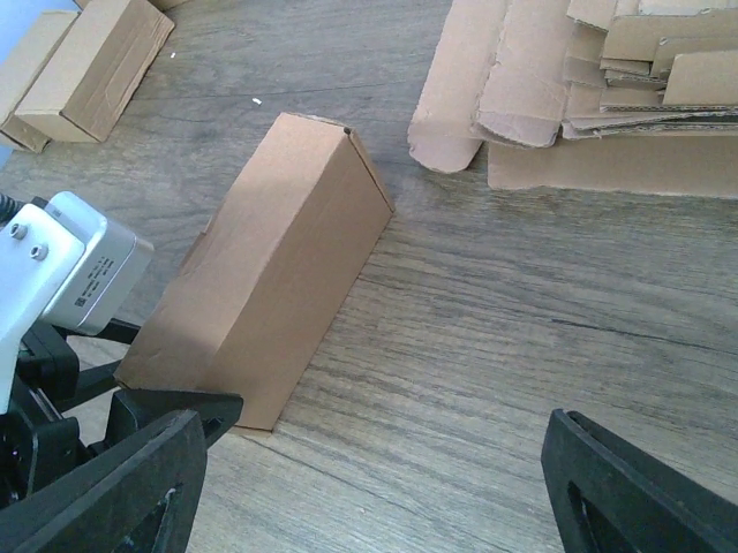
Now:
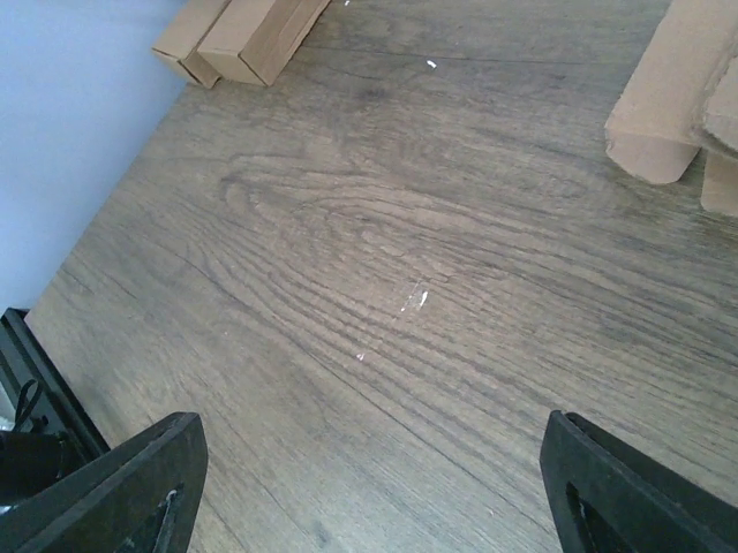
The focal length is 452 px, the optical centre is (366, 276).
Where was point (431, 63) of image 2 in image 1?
[257, 100]
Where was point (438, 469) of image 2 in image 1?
[308, 483]
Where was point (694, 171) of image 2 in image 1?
[481, 159]
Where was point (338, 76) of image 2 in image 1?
[171, 123]
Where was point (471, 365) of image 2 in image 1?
[325, 372]
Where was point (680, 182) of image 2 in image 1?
[472, 170]
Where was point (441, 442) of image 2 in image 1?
[307, 455]
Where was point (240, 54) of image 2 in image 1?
[62, 112]
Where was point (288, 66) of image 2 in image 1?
[121, 120]
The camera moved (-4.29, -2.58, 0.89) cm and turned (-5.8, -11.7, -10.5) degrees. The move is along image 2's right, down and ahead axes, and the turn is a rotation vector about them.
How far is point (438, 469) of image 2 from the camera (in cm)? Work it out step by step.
Same point in image 1: (308, 483)
Lens distortion: small
Corrected for the turn = (308, 483) rotated by (5.8, 11.7, 10.5) degrees = (370, 423)
Shift in x = 370 − 438 = -68 px
Pixels from centre = 370 − 366 = 4 px
Depth = (focal length × move right − pixels from centre × move ahead) ÷ shift = (452 × (-4.29) − 4 × 0.89) ÷ (-68) = (-1939.08 − 3.56) ÷ (-68) = -1942.64 ÷ (-68) = 28.6 cm
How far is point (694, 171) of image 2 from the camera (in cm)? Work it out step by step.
Same point in image 1: (481, 159)
Lens distortion: small
Corrected for the turn = (481, 159) rotated by (5.8, 11.7, 10.5) degrees = (618, 132)
Shift in x = 618 − 694 = -76 px
Pixels from centre = 618 − 366 = 252 px
Depth = (focal length × move right − pixels from centre × move ahead) ÷ shift = (452 × (-4.29) − 252 × 0.89) ÷ (-76) = (-1939.08 − 224.28) ÷ (-76) = -2163.36 ÷ (-76) = 28.5 cm
